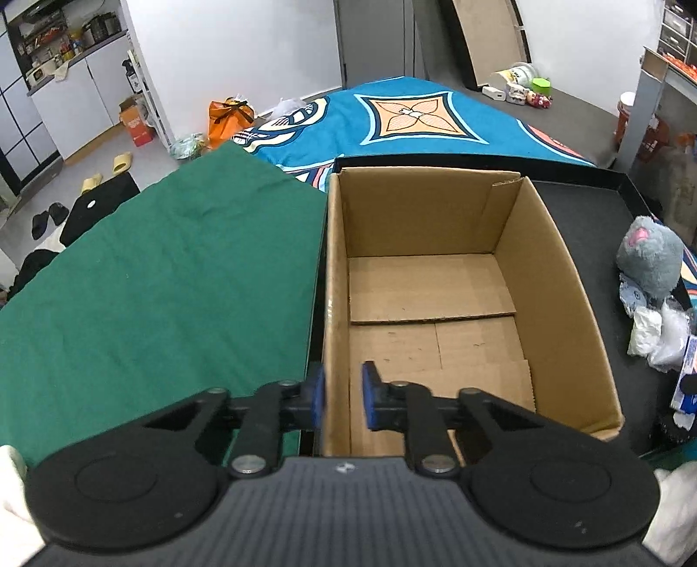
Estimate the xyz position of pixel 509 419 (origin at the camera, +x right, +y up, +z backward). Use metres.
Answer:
(0.047, -0.037, -0.079)

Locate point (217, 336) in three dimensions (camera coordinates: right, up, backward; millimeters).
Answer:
(-116, -41, -282)

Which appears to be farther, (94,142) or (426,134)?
(94,142)

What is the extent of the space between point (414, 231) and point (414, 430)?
0.214m

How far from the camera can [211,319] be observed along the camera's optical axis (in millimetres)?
293

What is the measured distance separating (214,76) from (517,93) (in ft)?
3.804

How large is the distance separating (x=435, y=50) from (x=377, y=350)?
27.85 inches

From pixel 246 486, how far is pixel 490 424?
0.197 ft

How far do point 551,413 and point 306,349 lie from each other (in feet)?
0.643

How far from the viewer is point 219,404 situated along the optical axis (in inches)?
3.30

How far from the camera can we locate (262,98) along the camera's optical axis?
1268 mm

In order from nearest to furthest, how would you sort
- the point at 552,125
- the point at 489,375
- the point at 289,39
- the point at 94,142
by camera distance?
the point at 489,375 < the point at 552,125 < the point at 289,39 < the point at 94,142

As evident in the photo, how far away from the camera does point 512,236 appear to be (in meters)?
0.240

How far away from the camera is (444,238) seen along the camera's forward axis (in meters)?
0.270

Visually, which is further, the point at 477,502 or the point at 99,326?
the point at 99,326

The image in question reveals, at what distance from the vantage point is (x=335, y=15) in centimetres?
115.0

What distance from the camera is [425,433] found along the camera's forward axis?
2.81 inches

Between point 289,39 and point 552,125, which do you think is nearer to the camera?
point 552,125

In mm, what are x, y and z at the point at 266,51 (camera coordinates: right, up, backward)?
(-343, 1062, -1119)

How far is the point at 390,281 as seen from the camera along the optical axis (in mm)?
272

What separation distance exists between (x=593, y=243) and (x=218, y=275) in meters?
0.419

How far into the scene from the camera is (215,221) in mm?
373

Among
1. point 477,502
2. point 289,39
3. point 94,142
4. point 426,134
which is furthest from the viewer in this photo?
point 94,142
